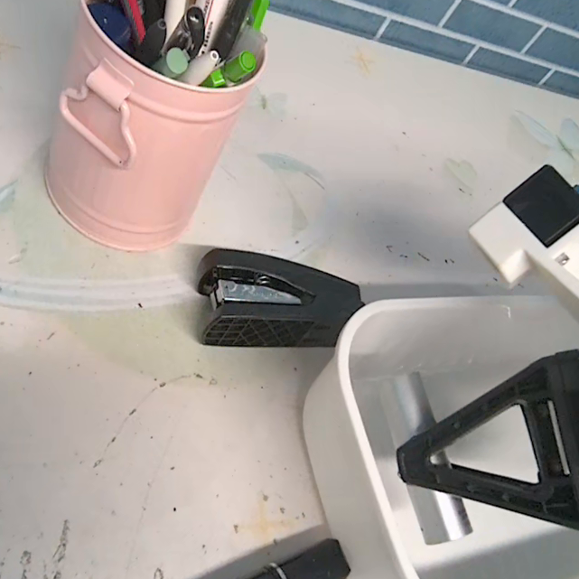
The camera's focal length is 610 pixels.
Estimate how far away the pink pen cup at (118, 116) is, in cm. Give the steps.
Real size ≈ 8.2 cm
Edge pixels: (63, 90), (216, 162)
Size in the image = √((216 - 63)² + (162 - 90)²) = 169 px
Distance from the camera = focal length × real size / size in the image = 610 × 8.2 / 169 = 29.6 cm
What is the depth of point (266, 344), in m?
0.360
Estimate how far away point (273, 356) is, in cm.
35.9
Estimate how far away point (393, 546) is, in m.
0.258
